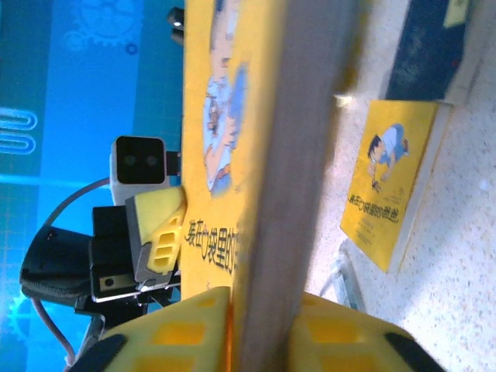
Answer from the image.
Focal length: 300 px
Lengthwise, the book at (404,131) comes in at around 0.208 meters.
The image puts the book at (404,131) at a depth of 0.372 meters.
